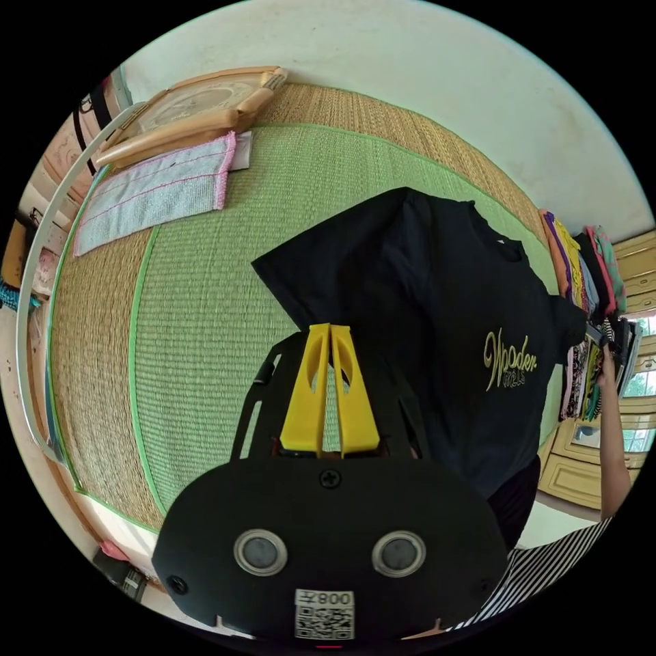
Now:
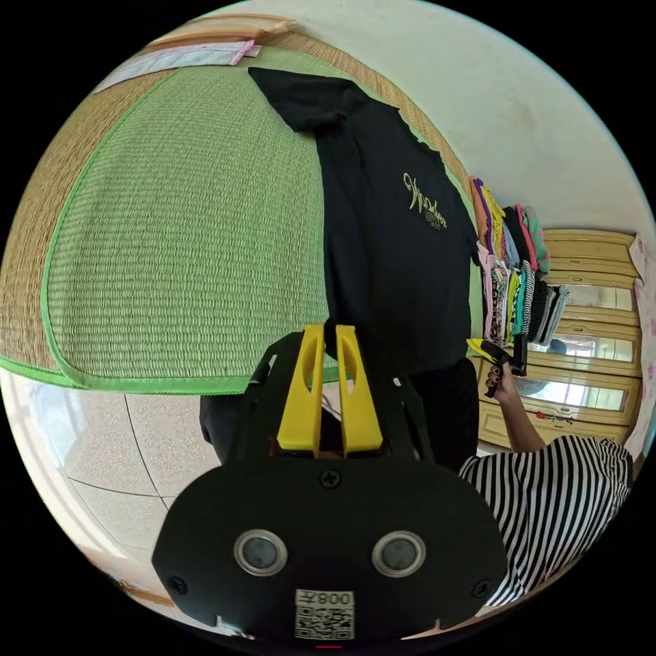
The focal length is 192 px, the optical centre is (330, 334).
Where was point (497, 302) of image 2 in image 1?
[577, 375]
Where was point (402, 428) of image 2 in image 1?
on the gripper
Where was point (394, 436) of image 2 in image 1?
on the gripper
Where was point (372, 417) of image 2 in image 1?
on the gripper
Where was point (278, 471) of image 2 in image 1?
on the gripper
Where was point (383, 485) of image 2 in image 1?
on the gripper
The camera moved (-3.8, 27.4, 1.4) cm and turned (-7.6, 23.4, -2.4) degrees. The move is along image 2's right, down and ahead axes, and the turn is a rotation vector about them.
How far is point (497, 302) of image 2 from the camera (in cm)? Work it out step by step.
Same point in image 1: (577, 375)
Lens distortion: too large to triangulate
Depth by eye ≈ 68.2 cm
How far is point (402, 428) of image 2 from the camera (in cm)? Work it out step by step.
Same point in image 1: it moves with the camera, so can't triangulate
Depth by eye ≈ 6.5 cm
